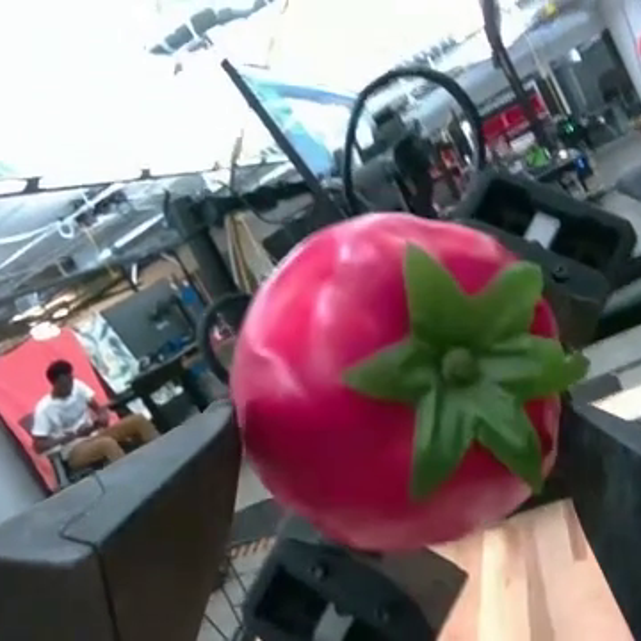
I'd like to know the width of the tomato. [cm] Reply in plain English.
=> It measures about 6.3 centimeters.
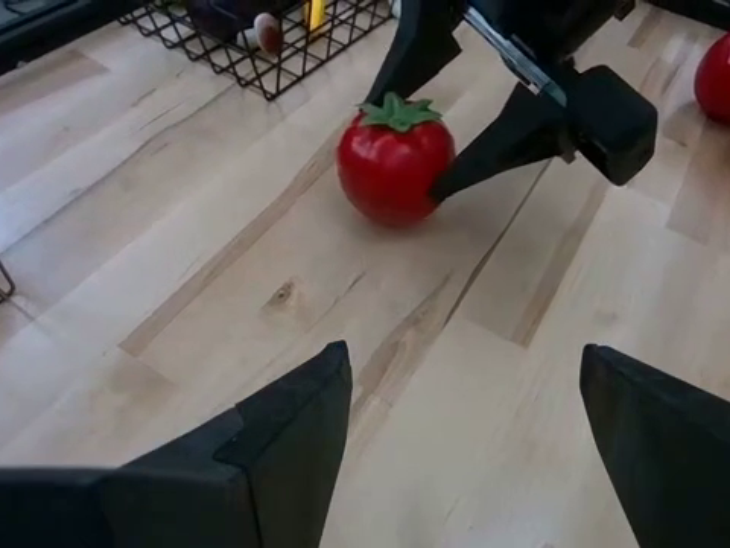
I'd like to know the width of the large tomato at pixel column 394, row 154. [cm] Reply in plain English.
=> It measures about 5.6 centimeters.
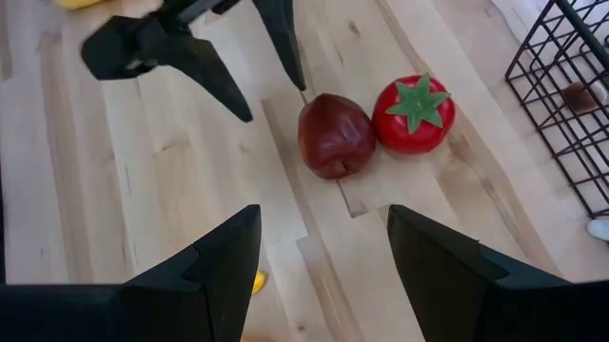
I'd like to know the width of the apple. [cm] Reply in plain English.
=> It measures about 6.6 centimeters.
